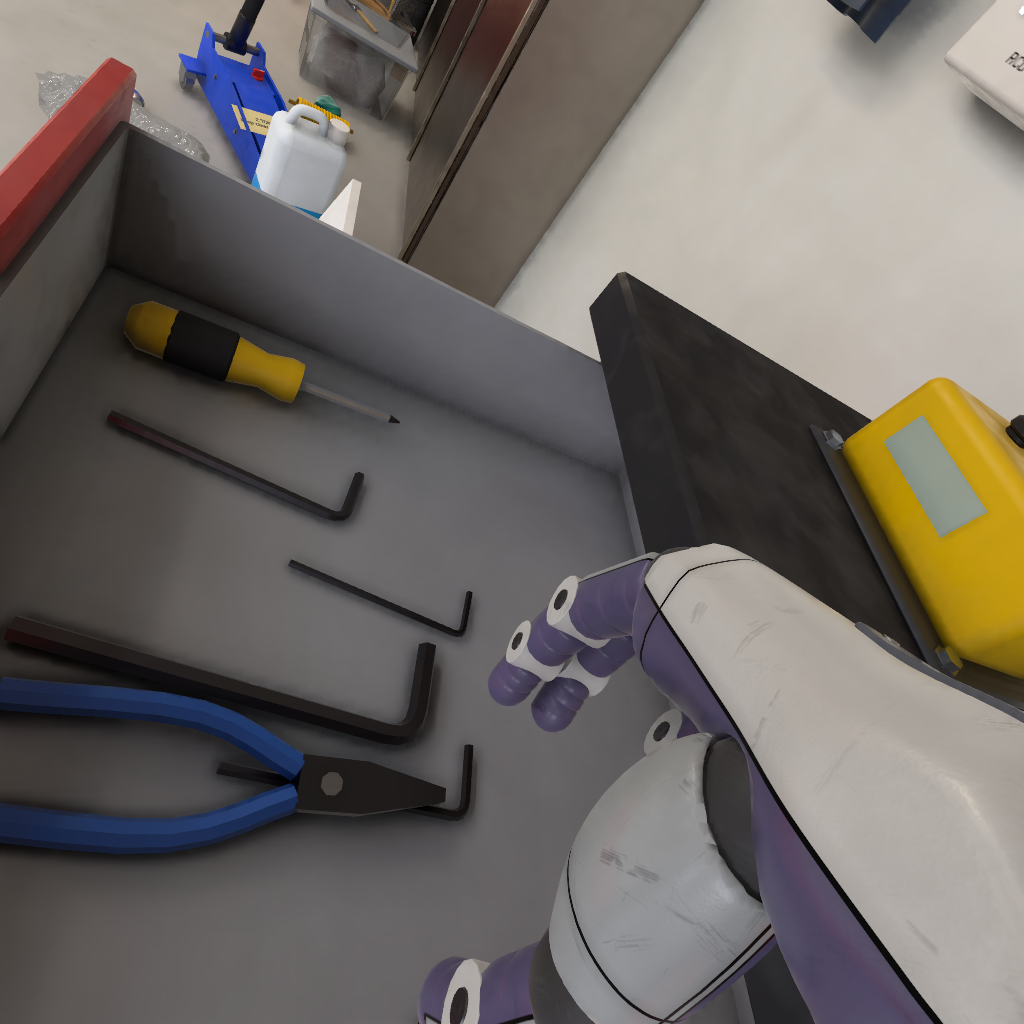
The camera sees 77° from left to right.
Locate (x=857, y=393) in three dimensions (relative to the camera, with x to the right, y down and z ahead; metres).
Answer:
(0.478, -0.164, 0.885)

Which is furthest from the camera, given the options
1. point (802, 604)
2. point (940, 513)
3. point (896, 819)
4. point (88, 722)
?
point (940, 513)

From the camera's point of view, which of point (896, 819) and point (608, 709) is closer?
point (896, 819)

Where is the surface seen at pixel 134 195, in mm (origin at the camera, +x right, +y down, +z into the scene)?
(-215, -180, 365)

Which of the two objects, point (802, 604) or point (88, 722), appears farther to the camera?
point (88, 722)

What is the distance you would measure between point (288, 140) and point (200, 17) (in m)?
1.335

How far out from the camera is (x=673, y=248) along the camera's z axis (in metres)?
1.383

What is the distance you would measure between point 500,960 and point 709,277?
130.3 cm

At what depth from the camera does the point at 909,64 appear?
977mm

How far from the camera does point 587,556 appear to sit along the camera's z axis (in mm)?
494

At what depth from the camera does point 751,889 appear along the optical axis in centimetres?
8.5

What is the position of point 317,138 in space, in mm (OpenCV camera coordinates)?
(-482, -926, 1587)

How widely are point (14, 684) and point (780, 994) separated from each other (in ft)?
0.955

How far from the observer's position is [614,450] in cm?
55.7

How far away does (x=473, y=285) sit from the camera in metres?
2.166

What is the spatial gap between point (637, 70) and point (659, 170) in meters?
0.391

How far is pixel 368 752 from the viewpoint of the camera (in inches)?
12.39

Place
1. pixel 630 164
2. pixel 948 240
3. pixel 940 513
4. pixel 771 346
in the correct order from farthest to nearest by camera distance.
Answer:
pixel 630 164 → pixel 771 346 → pixel 948 240 → pixel 940 513

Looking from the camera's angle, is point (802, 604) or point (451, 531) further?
point (451, 531)

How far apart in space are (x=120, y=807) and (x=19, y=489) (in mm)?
153

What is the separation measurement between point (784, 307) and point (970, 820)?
1128 millimetres

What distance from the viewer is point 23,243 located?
25.9 centimetres

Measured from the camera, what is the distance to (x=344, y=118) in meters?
2.500
